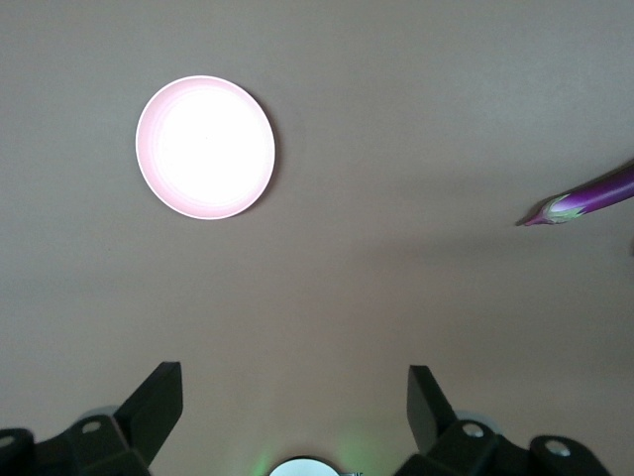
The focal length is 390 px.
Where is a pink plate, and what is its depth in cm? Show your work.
Position in the image: (205, 144)
Edge pixels: (205, 76), (205, 218)
Size in the image = 218 - 76 = 142 px
True size ≈ 19.7 cm
Distance = focal length × true size / size in the image = 390 × 19.7 / 142 = 54.1 cm
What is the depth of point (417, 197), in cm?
57.4
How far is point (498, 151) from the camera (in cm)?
55.5
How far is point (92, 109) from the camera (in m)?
0.55
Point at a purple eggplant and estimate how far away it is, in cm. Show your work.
Position in the image: (610, 188)
Edge pixels: (574, 189), (585, 214)
Size in the image = √((585 - 574)² + (214 - 189)²) = 27 px
True size ≈ 3.8 cm
Distance = focal length × true size / size in the image = 390 × 3.8 / 27 = 54.9 cm
